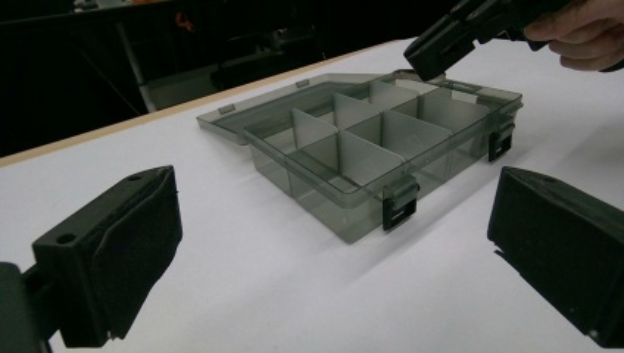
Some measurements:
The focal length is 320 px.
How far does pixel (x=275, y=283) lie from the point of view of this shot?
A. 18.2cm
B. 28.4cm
A
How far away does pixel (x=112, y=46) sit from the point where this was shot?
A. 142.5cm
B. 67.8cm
A
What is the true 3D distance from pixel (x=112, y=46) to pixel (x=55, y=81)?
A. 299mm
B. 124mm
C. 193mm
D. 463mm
A
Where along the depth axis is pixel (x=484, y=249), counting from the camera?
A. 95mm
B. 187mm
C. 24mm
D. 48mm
B
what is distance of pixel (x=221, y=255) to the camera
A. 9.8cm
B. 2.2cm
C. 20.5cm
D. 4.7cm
C
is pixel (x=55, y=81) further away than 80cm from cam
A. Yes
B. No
A
